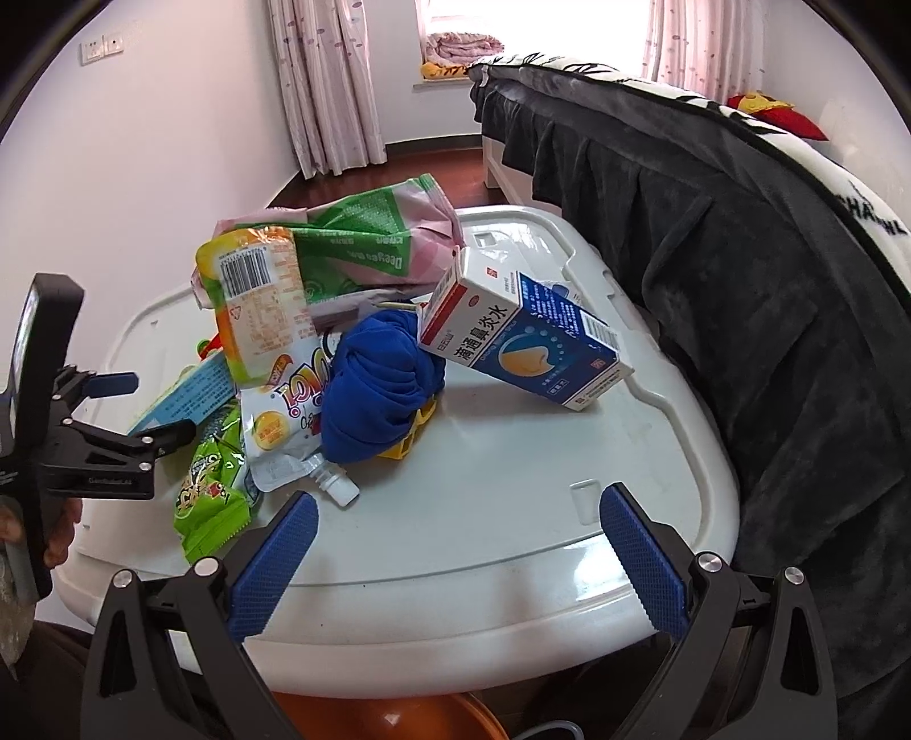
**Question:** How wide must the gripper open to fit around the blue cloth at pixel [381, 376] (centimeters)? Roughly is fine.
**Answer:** Something like 6 centimeters.

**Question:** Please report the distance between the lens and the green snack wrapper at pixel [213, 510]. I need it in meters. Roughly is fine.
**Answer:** Depth: 0.14 meters.

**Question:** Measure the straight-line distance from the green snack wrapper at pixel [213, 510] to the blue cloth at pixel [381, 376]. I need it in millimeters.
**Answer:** Roughly 116 millimeters.

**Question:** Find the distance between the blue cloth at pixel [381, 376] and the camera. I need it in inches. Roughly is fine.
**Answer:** Somewhere near 6 inches.

